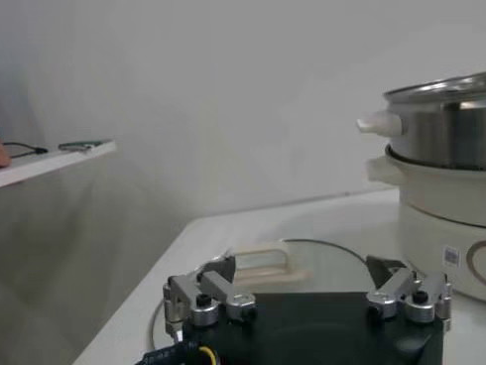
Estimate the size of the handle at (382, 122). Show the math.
Actual size ≈ 5.0 cm
Endpoints: (361, 119), (403, 126)
Apparent size = √((403 − 361)² + (126 − 119)²) = 43 px
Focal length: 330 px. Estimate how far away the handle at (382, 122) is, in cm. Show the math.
Depth = focal length × actual size / apparent size = 330 × 5.0 / 43 = 38.4 cm
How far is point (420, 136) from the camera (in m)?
0.334
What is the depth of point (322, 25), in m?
0.637
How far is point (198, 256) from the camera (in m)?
0.564
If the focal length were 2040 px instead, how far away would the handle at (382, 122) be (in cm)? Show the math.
Depth = focal length × actual size / apparent size = 2040 × 5.0 / 43 = 237.2 cm
